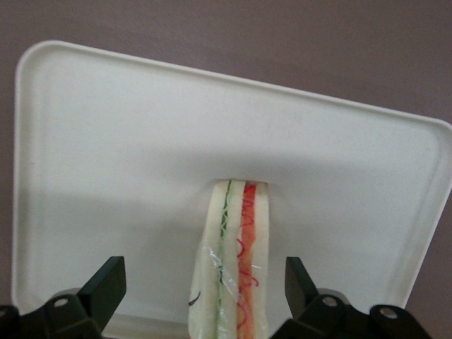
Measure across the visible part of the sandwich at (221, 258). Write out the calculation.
Physical span: about 5.5 cm
Endpoints: (195, 258), (267, 259)
Apparent span = sqrt((267 - 195)^2 + (259 - 258)^2) = 72 px
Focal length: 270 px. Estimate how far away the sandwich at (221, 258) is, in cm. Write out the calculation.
Distance = focal length * physical span / apparent span = 270 * 5.5 / 72 = 20.6 cm
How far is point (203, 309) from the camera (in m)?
0.189
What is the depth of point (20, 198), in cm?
24.5
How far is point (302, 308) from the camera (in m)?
0.115
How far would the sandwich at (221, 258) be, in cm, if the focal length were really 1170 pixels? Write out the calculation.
Distance = focal length * physical span / apparent span = 1170 * 5.5 / 72 = 89.4 cm
